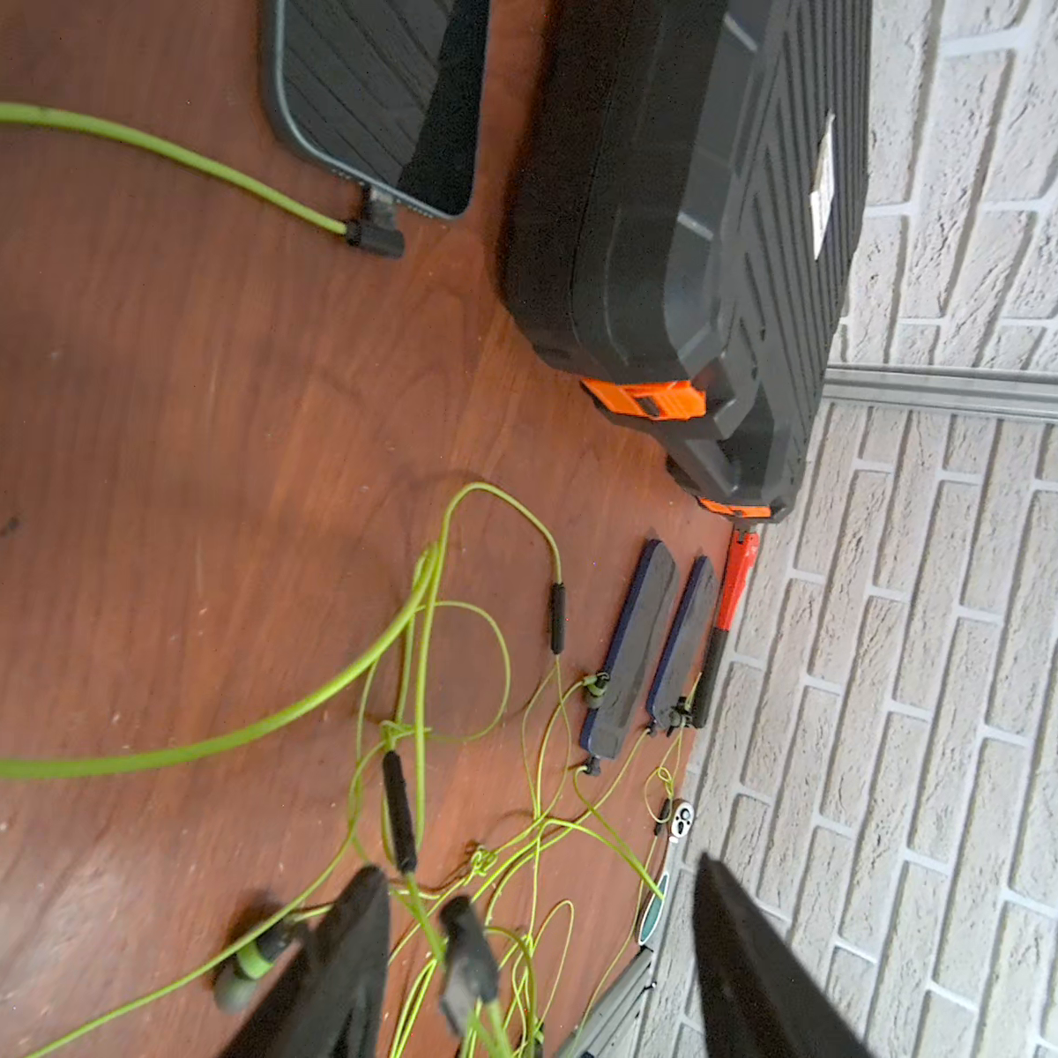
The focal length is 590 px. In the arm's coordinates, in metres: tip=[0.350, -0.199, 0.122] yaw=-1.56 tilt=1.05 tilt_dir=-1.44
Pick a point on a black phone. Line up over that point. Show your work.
Black phone: pixel (368, 68)
Where the gripper would land: (175, 682)
Gap right in the picture: about 0.074 m
Gap up in the picture: about 0.135 m
Picture right, in the arm's axes = (cos(yaw), sin(yaw)) = (cos(-1.56), sin(-1.56)) = (0.011, -1.000)
Picture up, in the arm's axes = (-sin(yaw), cos(yaw)) = (1.000, 0.011)
Move = gap right * picture right + gap up * picture up = 0.074 * (0.011, -1.000) + 0.135 * (1.000, 0.011) = (0.136, -0.073) m
Goal = tip + move = (0.350, -0.199) + (0.136, -0.073) = (0.486, -0.272) m
Length of the move = sqrt(0.136^2 + (-0.073)^2) = 0.154 m
Lined up before moving (within 0.02 m)? 0.154 >= 0.02, so no
